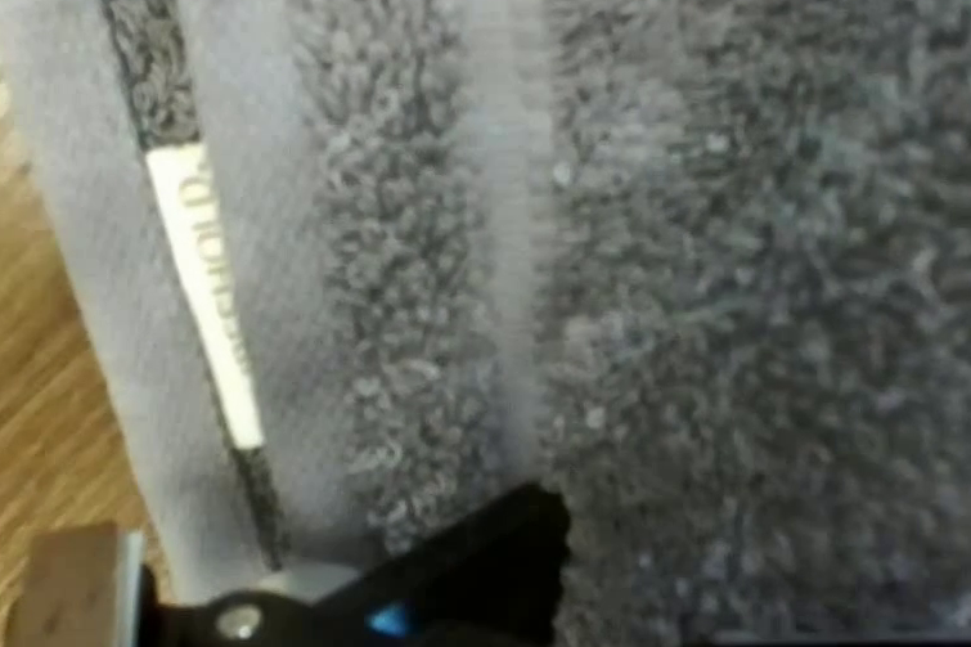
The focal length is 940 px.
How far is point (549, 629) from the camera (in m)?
0.122
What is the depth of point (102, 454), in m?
0.133
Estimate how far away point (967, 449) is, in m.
0.085
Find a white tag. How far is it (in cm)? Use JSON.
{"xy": [181, 176], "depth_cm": 11.9}
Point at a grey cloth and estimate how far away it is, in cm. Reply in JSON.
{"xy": [79, 0], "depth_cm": 11.2}
